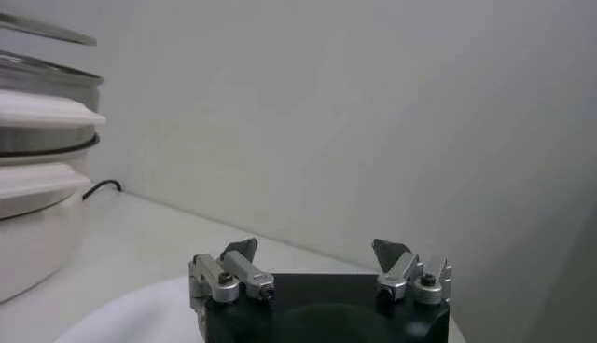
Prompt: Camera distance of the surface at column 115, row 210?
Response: 20.8in.

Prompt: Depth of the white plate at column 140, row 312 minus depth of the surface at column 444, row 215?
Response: -8.5in.

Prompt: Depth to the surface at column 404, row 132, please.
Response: 19.4in.

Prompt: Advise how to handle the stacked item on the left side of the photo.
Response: Move it slowly and keep it upright so that the stacked layers don't topple.

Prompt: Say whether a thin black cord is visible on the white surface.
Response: Yes, near the wall.

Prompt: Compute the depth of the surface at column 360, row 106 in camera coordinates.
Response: 19.6in.

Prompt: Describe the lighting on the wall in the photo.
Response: The wall is lit softly and looks dim and greyish, with a darker shadow towards the right.

